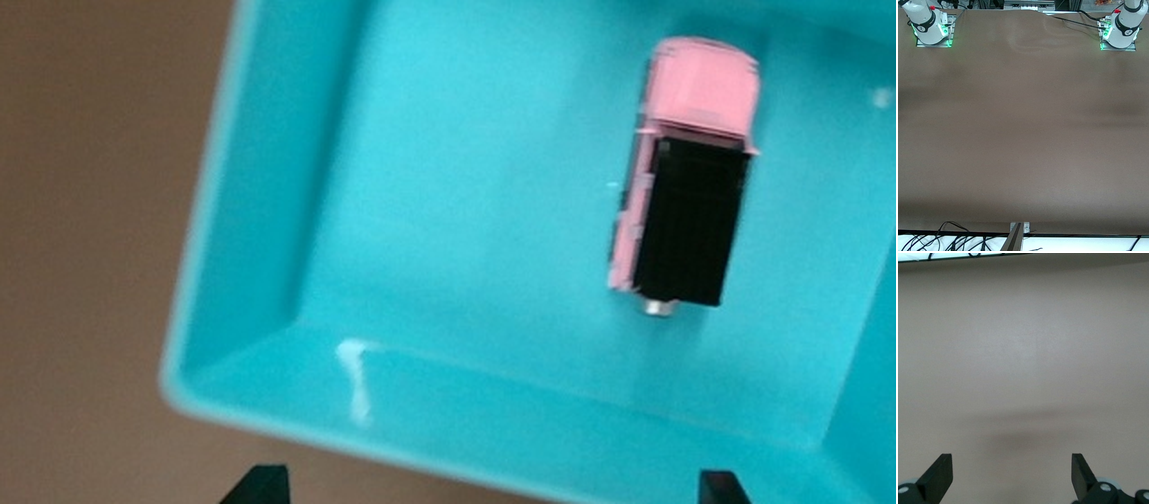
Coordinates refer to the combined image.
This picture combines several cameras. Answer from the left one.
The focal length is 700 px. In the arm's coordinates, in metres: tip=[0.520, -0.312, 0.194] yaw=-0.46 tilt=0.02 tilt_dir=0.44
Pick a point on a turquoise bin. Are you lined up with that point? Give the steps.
Turquoise bin: at (238, 175)
Spot straight below the gripper: (518, 310)
Gap right in the image ≈ -0.107 m
Gap up in the image ≈ 0.072 m
Image right, in the arm's axes = (cos(yaw), sin(yaw)) = (cos(-0.46), sin(-0.46)) = (0.896, -0.444)
Image up, in the arm's axes = (-sin(yaw), cos(yaw)) = (0.444, 0.896)
Move = gap right × image right + gap up × image up = -0.107 × (0.896, -0.444) + 0.072 × (0.444, 0.896) = (-0.064, 0.112) m
Goal = tip + move = (0.520, -0.312) + (-0.064, 0.112) = (0.456, -0.200) m
Distance to move = √((-0.064)² + 0.112²) = 0.129 m
Lined up (within 0.02 m)? 0.129 ≥ 0.02, so no
